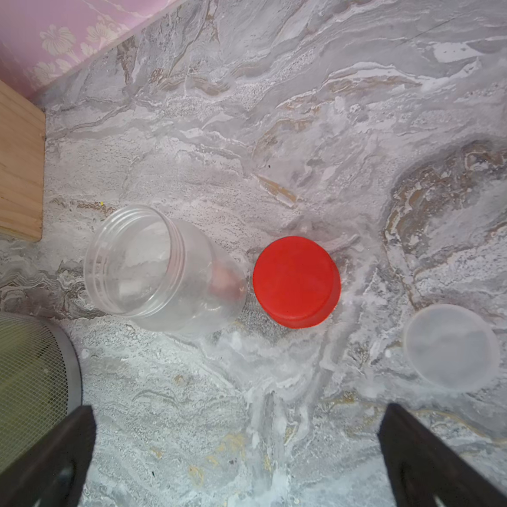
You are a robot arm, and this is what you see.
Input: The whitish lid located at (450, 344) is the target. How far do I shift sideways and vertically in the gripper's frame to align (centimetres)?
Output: Go 15.6 centimetres right and 6.1 centimetres down.
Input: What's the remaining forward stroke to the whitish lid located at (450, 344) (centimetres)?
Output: 10.1 centimetres forward.
